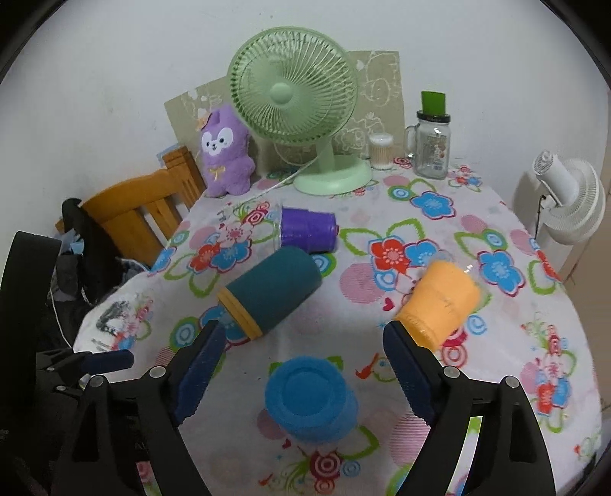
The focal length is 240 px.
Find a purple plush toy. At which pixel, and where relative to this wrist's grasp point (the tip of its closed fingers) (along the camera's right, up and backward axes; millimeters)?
[225, 153], offset (-174, 276, -335)

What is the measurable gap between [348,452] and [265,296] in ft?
0.56

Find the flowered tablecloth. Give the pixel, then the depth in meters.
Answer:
[420, 237], 0.313 meters

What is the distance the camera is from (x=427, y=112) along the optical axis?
340 millimetres

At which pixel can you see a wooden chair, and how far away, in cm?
[141, 206], 65.5 cm

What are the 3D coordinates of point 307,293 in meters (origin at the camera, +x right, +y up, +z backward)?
(0.004, -0.037, -0.264)

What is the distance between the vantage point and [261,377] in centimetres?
21.8

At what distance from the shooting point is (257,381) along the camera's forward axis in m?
0.21

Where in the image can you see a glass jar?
(432, 149)

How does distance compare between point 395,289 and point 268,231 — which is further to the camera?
point 268,231

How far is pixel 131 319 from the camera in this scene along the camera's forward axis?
30.8cm

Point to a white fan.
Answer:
(573, 202)

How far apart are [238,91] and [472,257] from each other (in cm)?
43.3

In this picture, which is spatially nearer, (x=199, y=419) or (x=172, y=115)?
(x=199, y=419)

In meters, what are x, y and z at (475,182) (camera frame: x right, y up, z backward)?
(0.376, 0.171, -0.393)

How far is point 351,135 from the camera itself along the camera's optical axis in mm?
509

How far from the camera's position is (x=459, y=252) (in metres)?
0.28

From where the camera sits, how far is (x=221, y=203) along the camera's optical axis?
51.4cm

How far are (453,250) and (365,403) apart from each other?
23.3 cm

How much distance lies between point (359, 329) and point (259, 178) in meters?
0.47

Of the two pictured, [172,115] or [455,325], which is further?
[172,115]

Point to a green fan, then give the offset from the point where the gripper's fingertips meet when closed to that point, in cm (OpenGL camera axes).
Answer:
(298, 111), offset (-0.9, 25.9, -17.0)

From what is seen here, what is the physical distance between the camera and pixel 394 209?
14.62 inches
